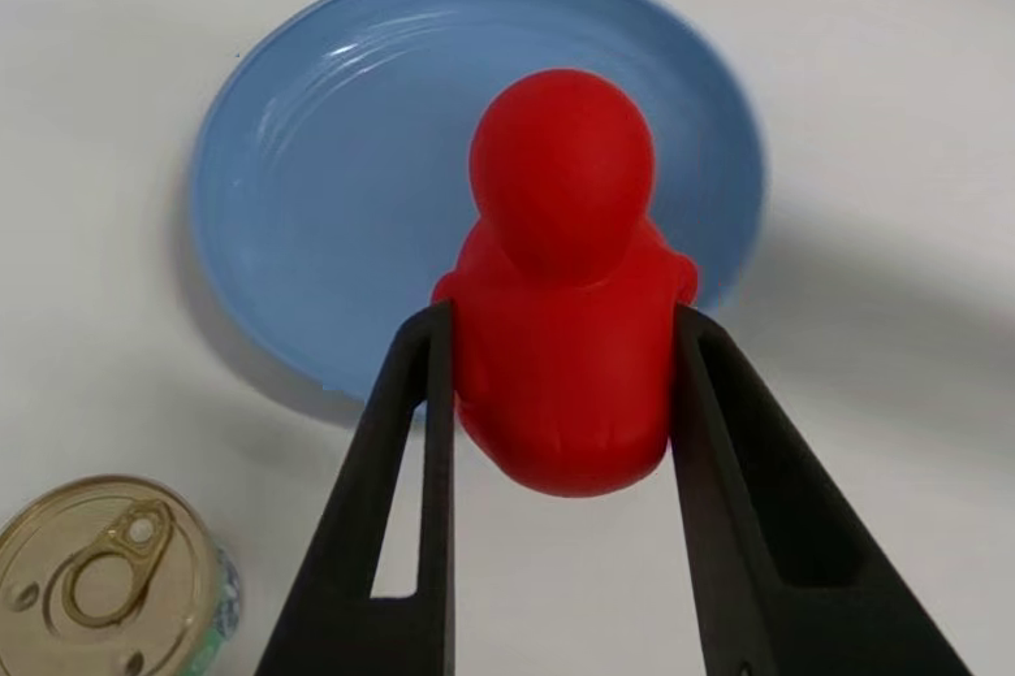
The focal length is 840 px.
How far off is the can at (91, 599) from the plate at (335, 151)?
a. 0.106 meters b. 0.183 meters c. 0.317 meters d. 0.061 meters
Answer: b
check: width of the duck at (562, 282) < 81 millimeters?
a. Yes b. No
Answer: a
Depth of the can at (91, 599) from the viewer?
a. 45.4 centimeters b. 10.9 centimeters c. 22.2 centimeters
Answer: c
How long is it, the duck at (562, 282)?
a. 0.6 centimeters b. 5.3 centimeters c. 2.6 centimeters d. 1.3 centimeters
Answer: b
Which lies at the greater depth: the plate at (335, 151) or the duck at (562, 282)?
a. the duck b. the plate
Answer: b
